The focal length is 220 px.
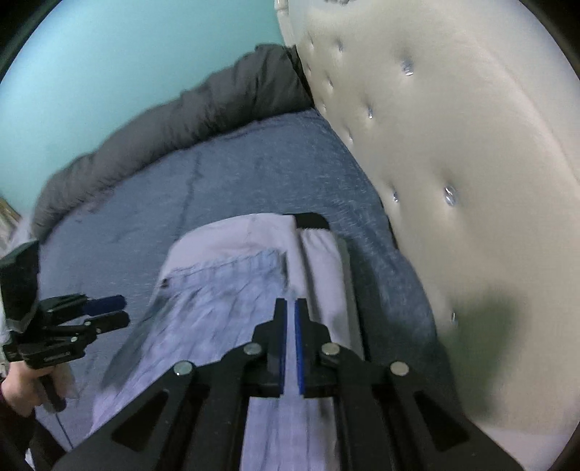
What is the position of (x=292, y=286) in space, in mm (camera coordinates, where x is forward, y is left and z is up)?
(169, -2, -27)

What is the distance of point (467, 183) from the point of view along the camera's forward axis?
138mm

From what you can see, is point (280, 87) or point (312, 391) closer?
point (312, 391)

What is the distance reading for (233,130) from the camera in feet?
2.119

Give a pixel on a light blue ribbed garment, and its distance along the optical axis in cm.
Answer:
(225, 297), 17.7 cm

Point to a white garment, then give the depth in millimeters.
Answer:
(225,236), 240 millimeters

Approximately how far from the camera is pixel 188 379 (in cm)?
6.0

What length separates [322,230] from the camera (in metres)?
0.228

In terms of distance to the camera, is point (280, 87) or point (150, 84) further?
point (150, 84)

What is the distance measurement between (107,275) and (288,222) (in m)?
0.539

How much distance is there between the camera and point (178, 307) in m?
0.187

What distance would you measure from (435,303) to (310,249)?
7.08 inches

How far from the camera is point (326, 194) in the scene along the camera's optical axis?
38.6 cm

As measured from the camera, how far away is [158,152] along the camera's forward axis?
0.673m

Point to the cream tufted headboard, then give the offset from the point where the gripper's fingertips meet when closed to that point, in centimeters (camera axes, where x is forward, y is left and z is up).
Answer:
(453, 181), offset (2.7, -14.6, 9.9)

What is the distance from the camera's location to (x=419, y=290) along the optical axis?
0.816 ft

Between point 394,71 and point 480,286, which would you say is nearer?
point 480,286

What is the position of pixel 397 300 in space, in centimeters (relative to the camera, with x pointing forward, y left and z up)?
(24.8, -13.1, -6.1)

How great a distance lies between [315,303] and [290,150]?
437 millimetres

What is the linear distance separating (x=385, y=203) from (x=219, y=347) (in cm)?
31.5
